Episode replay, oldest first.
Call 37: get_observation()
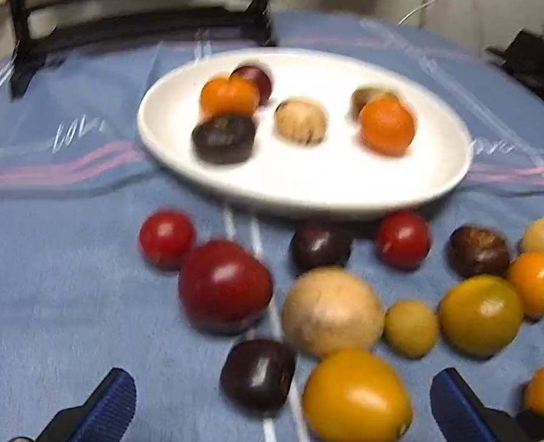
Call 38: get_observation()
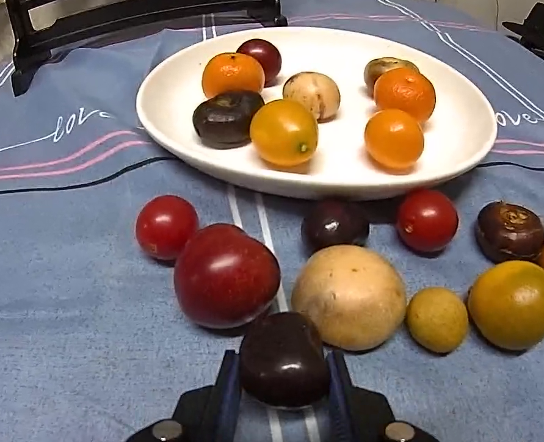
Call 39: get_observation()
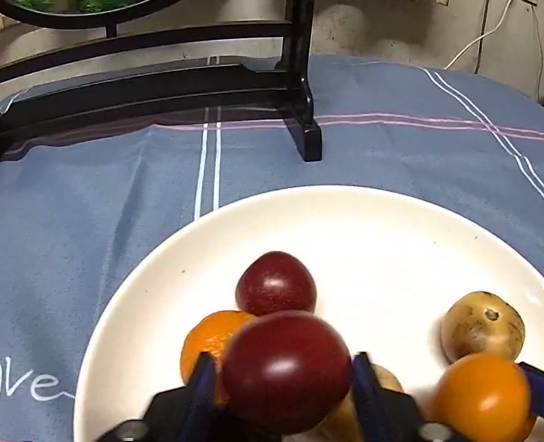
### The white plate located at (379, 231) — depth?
8.9 inches

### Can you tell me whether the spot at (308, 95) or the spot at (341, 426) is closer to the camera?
the spot at (341, 426)

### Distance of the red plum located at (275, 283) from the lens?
6.6 inches

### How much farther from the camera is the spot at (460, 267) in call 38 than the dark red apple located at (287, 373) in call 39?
3.4 inches

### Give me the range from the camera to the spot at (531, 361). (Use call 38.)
5.2 inches

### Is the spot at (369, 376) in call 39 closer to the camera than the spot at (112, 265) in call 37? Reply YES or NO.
YES

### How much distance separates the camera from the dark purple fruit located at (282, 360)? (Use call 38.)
4.1 inches

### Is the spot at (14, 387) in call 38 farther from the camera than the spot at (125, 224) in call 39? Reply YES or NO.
NO

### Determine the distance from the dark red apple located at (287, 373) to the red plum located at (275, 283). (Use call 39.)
3.2 inches

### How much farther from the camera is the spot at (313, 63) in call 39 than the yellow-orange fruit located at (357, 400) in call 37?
14.9 inches

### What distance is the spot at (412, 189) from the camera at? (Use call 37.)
9.8 inches

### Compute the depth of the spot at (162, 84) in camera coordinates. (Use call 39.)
13.0 inches

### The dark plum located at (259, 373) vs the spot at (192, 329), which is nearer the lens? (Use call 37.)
the dark plum located at (259, 373)

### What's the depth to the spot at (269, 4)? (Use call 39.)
33.5 inches

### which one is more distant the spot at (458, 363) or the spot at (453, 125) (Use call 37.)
the spot at (453, 125)

